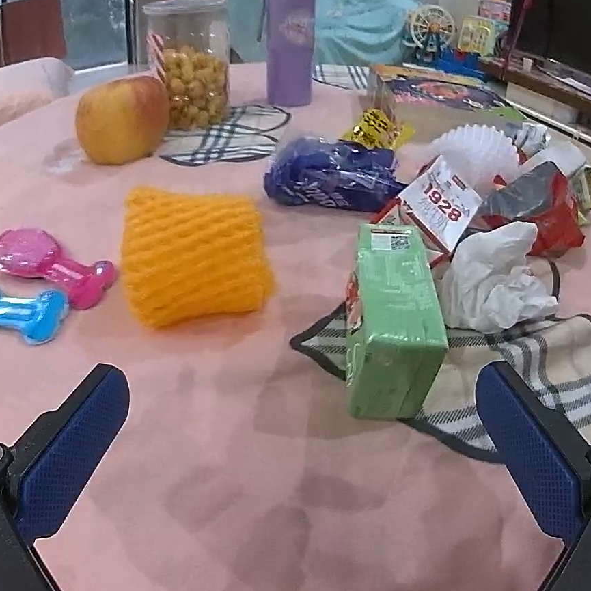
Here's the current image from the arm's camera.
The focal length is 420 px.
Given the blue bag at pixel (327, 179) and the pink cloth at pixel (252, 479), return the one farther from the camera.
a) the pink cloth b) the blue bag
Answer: b)
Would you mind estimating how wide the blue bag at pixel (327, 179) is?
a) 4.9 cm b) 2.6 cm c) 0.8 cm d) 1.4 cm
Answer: a)
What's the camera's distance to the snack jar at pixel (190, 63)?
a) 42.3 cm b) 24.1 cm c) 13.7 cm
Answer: a)
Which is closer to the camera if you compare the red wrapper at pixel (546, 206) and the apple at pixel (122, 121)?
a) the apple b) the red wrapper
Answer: b)
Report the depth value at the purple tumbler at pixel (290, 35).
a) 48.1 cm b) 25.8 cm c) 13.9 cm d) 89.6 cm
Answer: a)
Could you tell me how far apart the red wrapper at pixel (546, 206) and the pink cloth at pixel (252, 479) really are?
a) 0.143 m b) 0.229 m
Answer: b)
